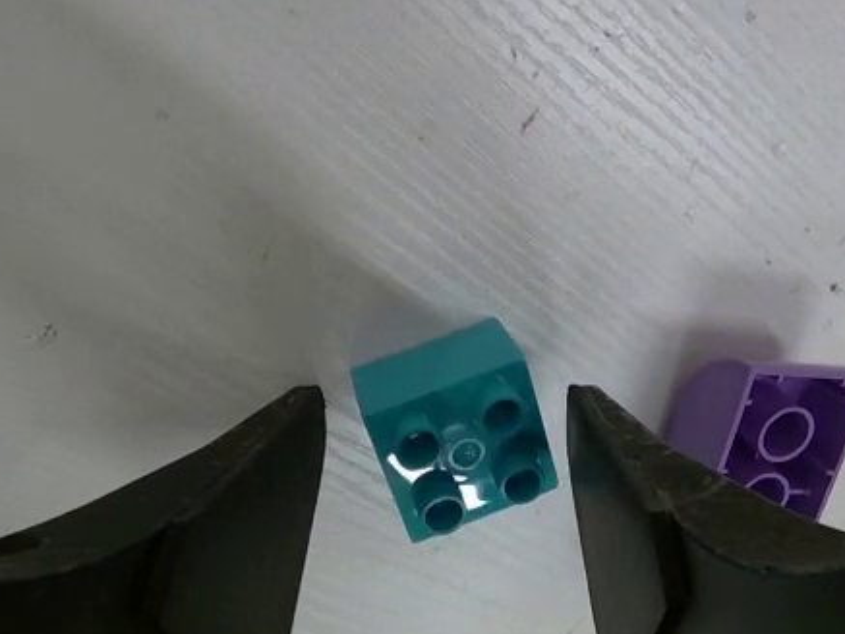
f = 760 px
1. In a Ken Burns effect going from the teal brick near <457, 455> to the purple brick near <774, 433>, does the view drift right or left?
Right
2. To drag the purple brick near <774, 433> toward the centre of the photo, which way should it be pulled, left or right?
Left
